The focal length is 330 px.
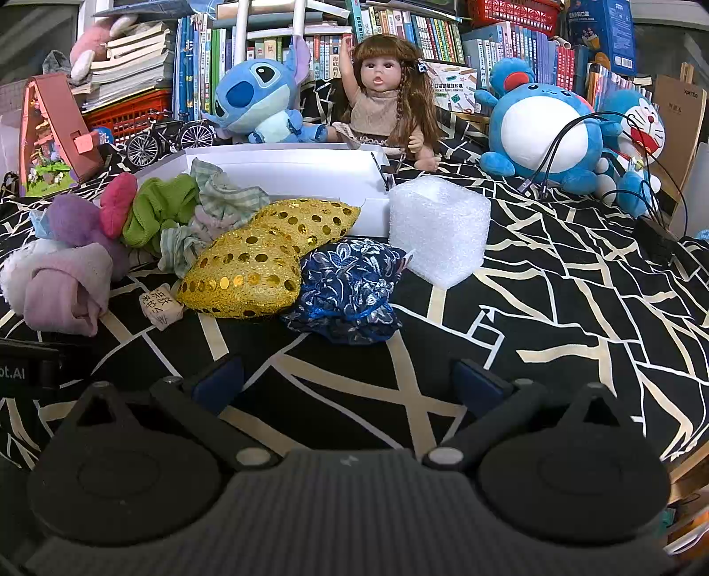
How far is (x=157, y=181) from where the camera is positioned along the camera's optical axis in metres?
0.20

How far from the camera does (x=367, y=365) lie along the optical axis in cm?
16.1

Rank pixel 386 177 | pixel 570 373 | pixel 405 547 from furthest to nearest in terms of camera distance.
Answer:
1. pixel 386 177
2. pixel 570 373
3. pixel 405 547

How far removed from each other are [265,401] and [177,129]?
23.51 inches

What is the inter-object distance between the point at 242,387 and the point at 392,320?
0.263 feet

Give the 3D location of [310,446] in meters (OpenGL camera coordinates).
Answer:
(-0.016, -0.066, -0.123)

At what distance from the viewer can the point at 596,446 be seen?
2.03 inches

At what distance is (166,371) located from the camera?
0.488 ft

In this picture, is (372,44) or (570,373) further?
(372,44)

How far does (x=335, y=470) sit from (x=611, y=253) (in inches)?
14.92

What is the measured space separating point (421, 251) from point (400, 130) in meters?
0.36

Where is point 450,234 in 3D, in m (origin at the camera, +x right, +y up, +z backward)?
(0.064, 0.032, -0.203)

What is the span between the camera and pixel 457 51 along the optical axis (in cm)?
55.1

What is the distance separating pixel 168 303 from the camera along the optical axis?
0.18m

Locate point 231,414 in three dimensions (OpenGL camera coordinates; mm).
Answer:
(-53, -58, -133)

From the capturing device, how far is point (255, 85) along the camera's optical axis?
1.429 ft

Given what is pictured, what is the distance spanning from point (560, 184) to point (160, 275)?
55.9 cm

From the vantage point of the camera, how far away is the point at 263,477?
0.175 feet

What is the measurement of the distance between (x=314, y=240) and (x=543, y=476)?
171mm

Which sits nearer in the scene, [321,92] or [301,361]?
[301,361]

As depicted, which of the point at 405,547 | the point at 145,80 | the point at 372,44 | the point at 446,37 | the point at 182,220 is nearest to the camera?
the point at 405,547

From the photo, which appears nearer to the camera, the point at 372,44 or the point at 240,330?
the point at 240,330

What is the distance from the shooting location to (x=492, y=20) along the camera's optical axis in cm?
49.7
